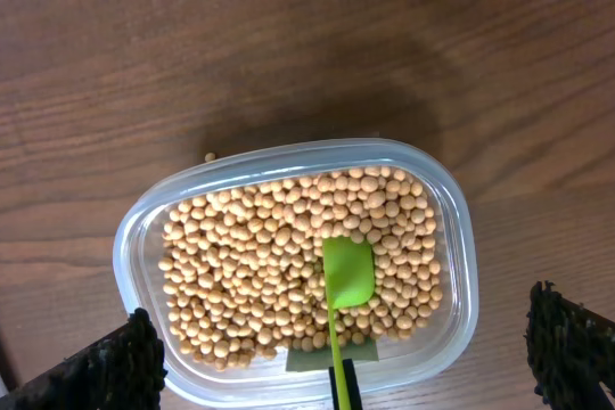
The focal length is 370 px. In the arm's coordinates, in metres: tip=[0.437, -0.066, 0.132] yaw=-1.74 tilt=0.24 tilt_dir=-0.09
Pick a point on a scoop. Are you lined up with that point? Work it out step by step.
Scoop: pixel (347, 255)
Going straight down, the gripper lands at: (334, 245)
Offset right in the image ≈ 0.006 m
Offset up in the image ≈ -0.005 m
Image right, in the arm's axes = (cos(yaw), sin(yaw)) = (cos(-1.74), sin(-1.74)) = (-0.168, -0.986)
Image up, in the arm's axes = (-sin(yaw), cos(yaw)) = (0.986, -0.168)
Move = offset right × image right + offset up × image up = 0.006 × (-0.168, -0.986) + (-0.005) × (0.986, -0.168) = (-0.006, -0.005) m
Target = tip + move = (0.437, -0.066) + (-0.006, -0.005) = (0.431, -0.071) m
Distance to move = √((-0.006)² + (-0.005)²) = 0.008 m
Lined up (within 0.02 m)? 0.008 < 0.02, so yes
